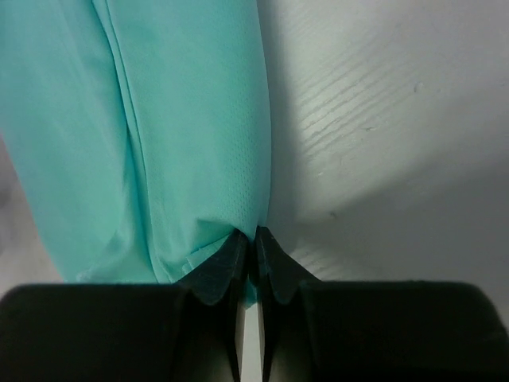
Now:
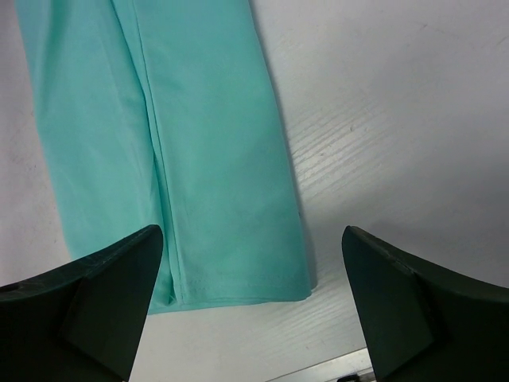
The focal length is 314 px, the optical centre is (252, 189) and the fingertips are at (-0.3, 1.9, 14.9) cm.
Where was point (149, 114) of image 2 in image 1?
[120, 76]
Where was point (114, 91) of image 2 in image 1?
[73, 48]
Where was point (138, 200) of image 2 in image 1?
[115, 189]
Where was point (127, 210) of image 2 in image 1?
[104, 202]
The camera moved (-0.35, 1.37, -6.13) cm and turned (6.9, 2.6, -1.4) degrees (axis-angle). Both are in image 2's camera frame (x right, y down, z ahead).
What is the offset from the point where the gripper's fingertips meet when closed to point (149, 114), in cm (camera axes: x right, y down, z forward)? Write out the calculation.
Match in image 1: (120, 76)
Lens distortion: small
Corrected for the turn = (120, 76) rotated by (-6.9, -2.6, 1.4) degrees = (110, 112)
Parallax in x = 110 - 149 = -39 px
Pixels from centre = 110 - 252 = -142 px
Depth = (focal length · move right - pixels from centre · move ahead) / parallax = (314 · (-0.35) - (-142) · (-6.13)) / (-39) = (-109.9 - 870.46) / (-39) = -980.36 / (-39) = 25.1 cm
Right of the camera = (x - centre x) · depth / focal length = (149 - 252) · 25.1 / 314 = -8.2 cm
Down from the camera = (y - centre y) · depth / focal length = (114 - 189) · 25.1 / 314 = -6.0 cm
From the fingertips = (right, down, depth) - fingertips = (-8.2, -6.0, 25.1) - (-0.3, 1.9, 14.9) = (-7.9, -7.9, 10.2) cm
Between the fingers? no
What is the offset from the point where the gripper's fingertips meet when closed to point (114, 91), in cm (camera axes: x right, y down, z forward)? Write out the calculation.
Match in image 1: (73, 48)
Lens distortion: small
Corrected for the turn = (73, 48) rotated by (-6.9, -2.6, 1.4) degrees = (66, 84)
Parallax in x = 66 - 114 = -48 px
Pixels from centre = 66 - 252 = -186 px
Depth = (focal length · move right - pixels from centre · move ahead) / parallax = (314 · (-0.35) - (-186) · (-6.13)) / (-48) = (-109.9 - 1140.18) / (-48) = -1250.08 / (-48) = 26.0 cm
Right of the camera ≈ -11.6 cm
Down from the camera ≈ -8.2 cm
From the fingertips = (right, down, depth) - fingertips = (-11.6, -8.2, 26.0) - (-0.3, 1.9, 14.9) = (-11.3, -10.1, 11.1) cm
Between the fingers? no
